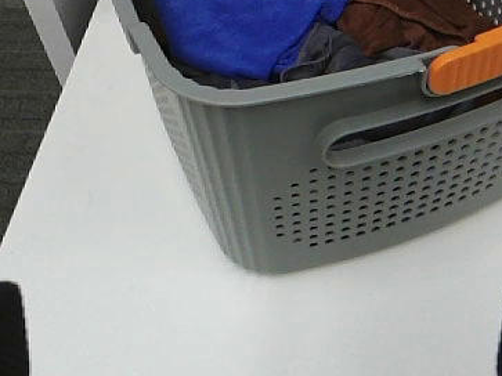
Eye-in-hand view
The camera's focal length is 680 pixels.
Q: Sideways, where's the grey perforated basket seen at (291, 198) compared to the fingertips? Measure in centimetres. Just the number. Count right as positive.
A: 1.9
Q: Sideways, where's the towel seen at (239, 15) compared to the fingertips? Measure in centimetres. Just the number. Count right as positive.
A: -1.1
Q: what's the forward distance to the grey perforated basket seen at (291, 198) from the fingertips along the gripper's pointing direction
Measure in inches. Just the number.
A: 9.6
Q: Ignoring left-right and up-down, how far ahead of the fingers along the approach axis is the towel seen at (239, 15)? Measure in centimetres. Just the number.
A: 41.1
